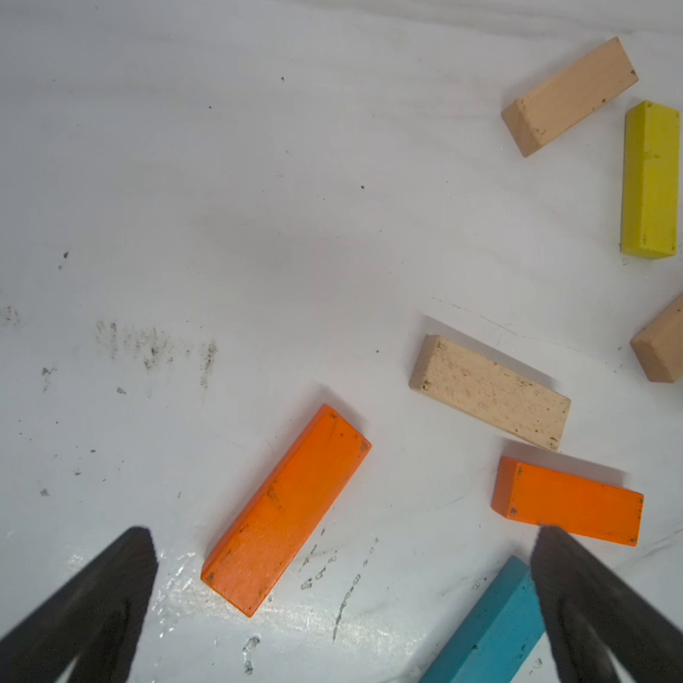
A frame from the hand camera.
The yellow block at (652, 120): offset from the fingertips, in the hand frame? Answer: right: 191 mm / up: 84 mm / forward: 212 mm
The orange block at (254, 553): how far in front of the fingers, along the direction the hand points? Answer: roughly 53 mm
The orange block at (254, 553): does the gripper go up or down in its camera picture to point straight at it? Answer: down
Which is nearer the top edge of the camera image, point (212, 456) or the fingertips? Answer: point (212, 456)
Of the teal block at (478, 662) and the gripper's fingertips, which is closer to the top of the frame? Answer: the gripper's fingertips
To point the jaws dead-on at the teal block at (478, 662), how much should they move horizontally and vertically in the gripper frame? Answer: right: 66 mm / down: 141 mm
